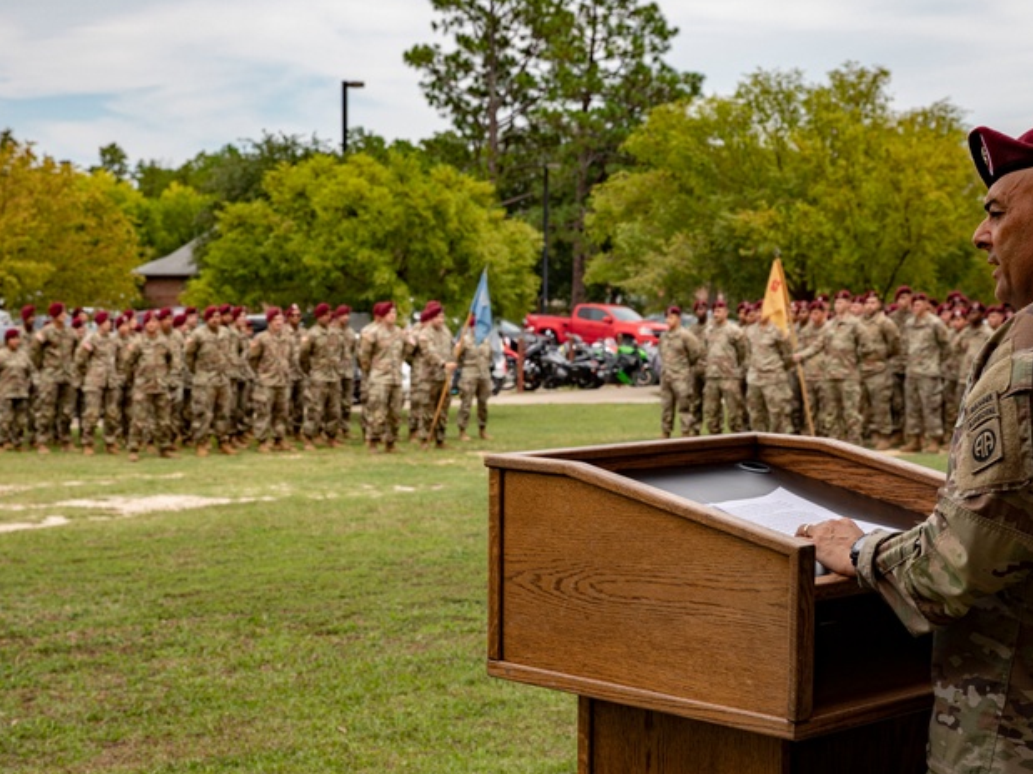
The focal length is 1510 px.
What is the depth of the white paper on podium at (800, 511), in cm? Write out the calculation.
Opposite edges: (711, 505), (890, 528)
Physical size ≈ 37.4 cm
Apparent size = √((890 - 711)² + (528 - 505)²) = 180 px
Distance = focal length · physical size / apparent size = 1510 · 37.4 / 180 = 313.7 cm
